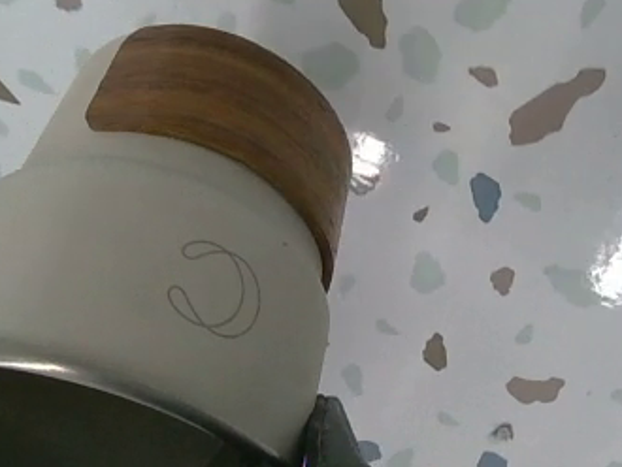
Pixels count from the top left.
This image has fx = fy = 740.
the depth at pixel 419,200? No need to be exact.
Its depth is about 234 millimeters.
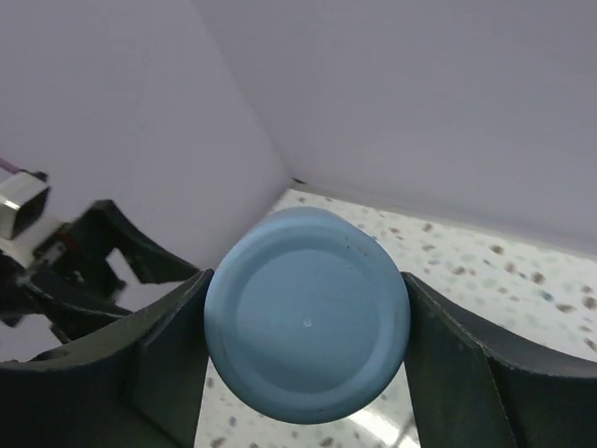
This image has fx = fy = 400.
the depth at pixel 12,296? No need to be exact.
Its depth is about 364 millimeters.
